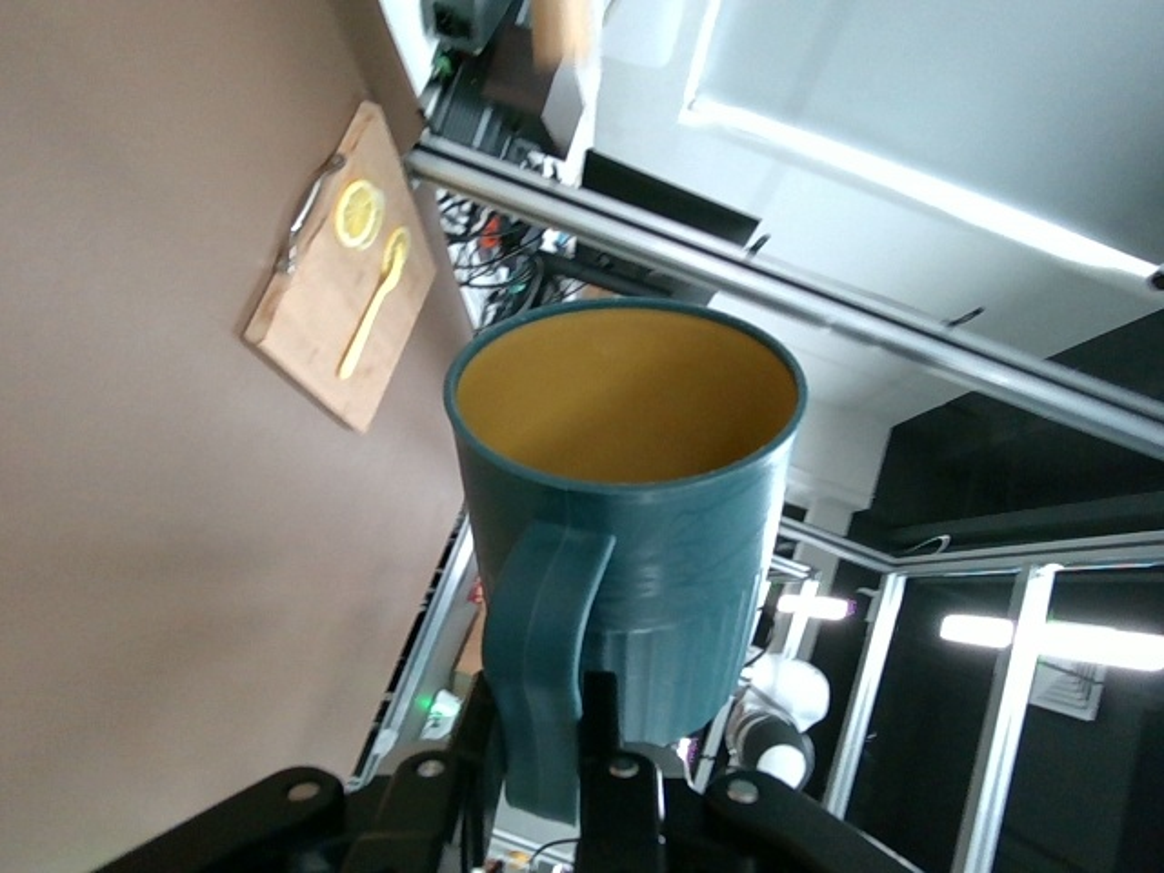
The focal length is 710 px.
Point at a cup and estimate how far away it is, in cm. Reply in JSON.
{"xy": [628, 501], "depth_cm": 12.7}
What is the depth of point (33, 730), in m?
0.487
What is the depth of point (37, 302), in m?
0.366
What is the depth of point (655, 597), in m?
0.142
